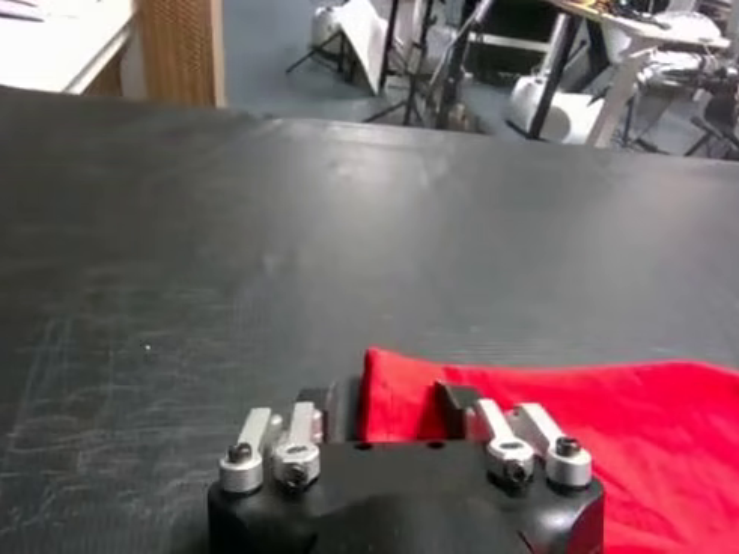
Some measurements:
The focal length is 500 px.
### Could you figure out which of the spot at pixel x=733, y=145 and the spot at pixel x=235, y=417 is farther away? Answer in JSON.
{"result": "spot at pixel x=733, y=145"}

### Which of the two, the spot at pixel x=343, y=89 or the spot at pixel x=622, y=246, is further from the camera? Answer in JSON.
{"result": "spot at pixel x=343, y=89"}

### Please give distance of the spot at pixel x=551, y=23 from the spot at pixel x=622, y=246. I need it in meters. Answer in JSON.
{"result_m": 3.80}

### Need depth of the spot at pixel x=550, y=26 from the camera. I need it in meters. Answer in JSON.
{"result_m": 3.55}

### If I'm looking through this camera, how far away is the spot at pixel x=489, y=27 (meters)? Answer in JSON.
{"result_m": 3.63}

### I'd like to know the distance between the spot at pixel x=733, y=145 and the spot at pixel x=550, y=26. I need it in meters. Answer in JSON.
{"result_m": 2.14}

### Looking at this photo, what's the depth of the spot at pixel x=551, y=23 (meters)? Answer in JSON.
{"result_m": 3.54}

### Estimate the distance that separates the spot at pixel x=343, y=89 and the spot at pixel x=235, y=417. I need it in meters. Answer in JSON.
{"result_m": 3.01}

